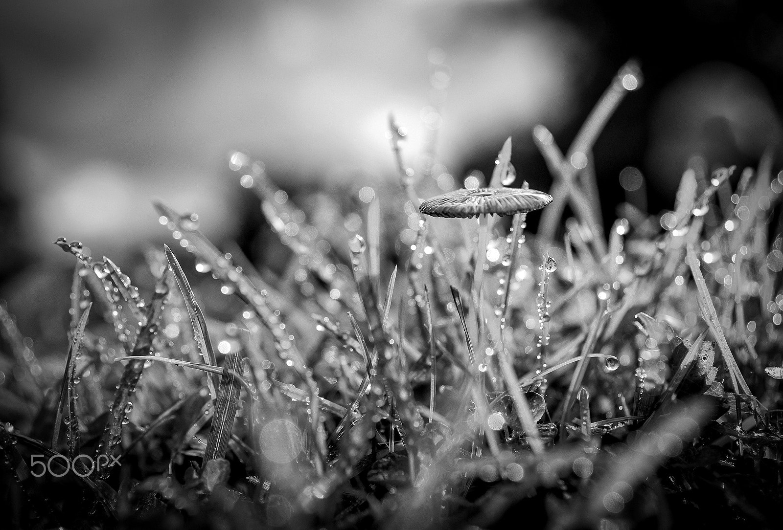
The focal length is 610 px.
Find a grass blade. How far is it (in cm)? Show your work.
Location: (131, 376)
Edge pixels: (99, 476), (166, 274)
Apparent span = √((166 − 99)² + (476 − 274)²) = 213 px
True span ≈ 3.2 cm
Depth = focal length × true span / apparent span = 610 × 3.2 / 213 = 9.2 cm
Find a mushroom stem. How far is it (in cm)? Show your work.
Location: (481, 274)
Edge pixels: (477, 349), (484, 213)
Apparent span = √((484 − 477)² + (349 − 213)²) = 136 px
True span ≈ 2.3 cm
Depth = focal length × true span / apparent span = 610 × 2.3 / 136 = 10.3 cm
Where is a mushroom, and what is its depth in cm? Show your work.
Location: (483, 211)
Edge pixels: (431, 216), (538, 190)
Apparent span = √((538 − 431)² + (216 − 190)²) = 110 px
True span ≈ 1.6 cm
Depth = focal length × true span / apparent span = 610 × 1.6 / 110 = 8.9 cm
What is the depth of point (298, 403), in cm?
9.7
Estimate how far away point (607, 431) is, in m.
0.089
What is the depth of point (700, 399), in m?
0.088
